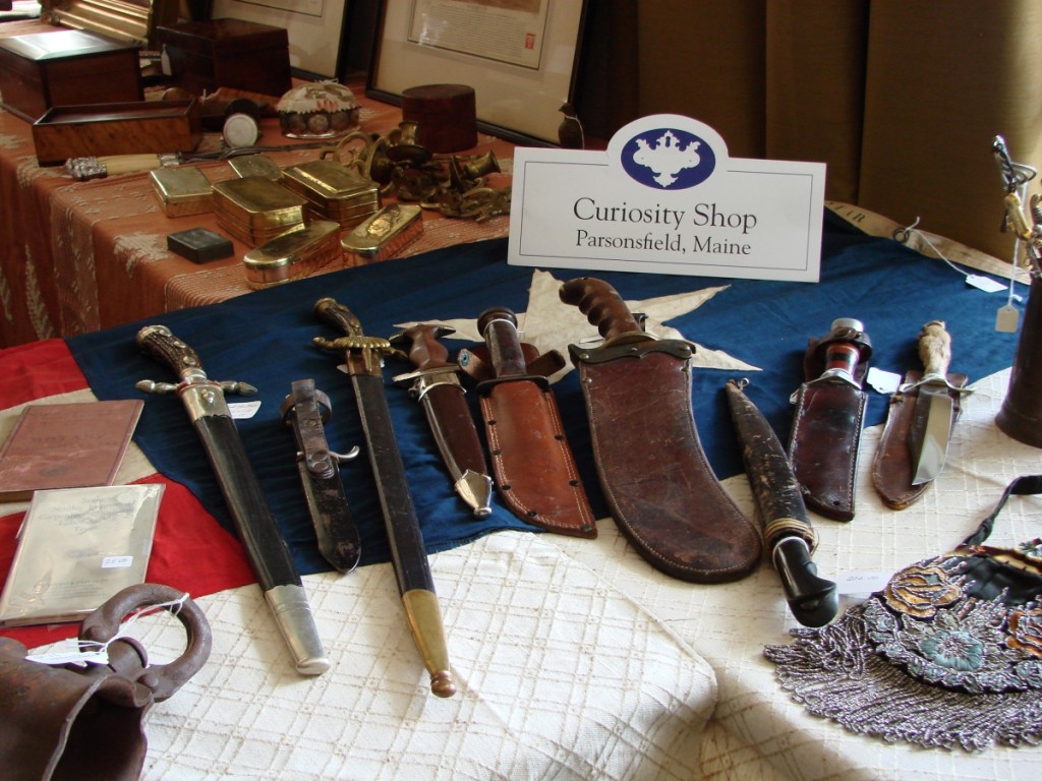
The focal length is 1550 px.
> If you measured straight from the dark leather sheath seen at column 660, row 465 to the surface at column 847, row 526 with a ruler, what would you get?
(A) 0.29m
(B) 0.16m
B
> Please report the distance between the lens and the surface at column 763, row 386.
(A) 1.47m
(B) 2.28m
A
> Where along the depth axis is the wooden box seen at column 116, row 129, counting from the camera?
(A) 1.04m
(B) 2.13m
B
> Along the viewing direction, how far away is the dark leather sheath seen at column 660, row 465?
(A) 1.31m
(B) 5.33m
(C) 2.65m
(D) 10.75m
A
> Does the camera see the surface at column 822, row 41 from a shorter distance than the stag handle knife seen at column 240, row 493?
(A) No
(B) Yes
A
